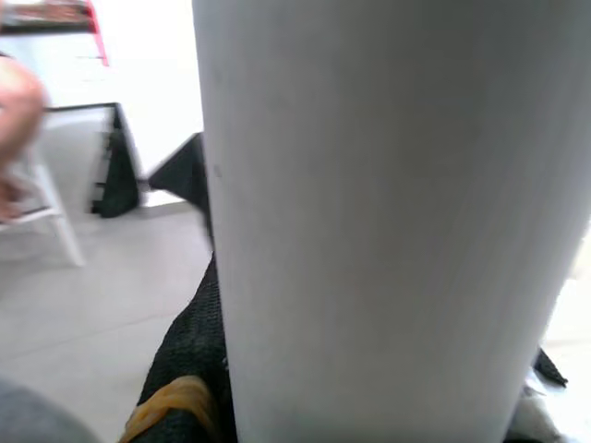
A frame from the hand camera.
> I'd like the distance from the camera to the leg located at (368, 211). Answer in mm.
44 mm.
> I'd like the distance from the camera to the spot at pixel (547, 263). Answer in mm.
52 mm.
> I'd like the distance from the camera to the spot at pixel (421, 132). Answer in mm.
40 mm.
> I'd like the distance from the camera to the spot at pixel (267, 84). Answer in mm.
43 mm.
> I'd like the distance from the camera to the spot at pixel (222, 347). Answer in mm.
61 mm.
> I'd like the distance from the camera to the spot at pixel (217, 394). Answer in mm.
59 mm.
